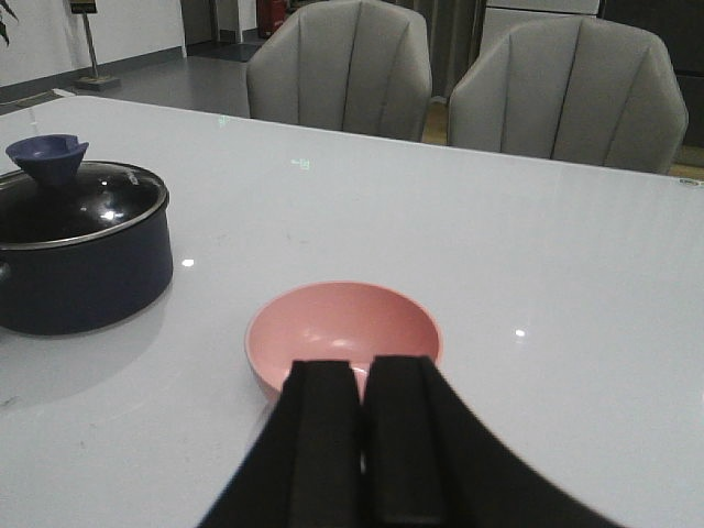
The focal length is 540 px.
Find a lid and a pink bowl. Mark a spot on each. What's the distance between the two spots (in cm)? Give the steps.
Lid: at (108, 197), depth ≈ 46.6 cm
Pink bowl: at (350, 321), depth ≈ 42.5 cm
Gap across the image ≈ 23.0 cm
Depth gap = 46.6 - 42.5 = 4.1 cm
Straight-line distance = sqrt(gap across the image^2 + depth gap^2) = sqrt(23.0^2 + 4.1^2) = 23.4 cm
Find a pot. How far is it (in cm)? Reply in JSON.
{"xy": [86, 261], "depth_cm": 41.4}
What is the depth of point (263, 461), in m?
0.080
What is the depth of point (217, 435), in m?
0.362
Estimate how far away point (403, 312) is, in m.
0.405
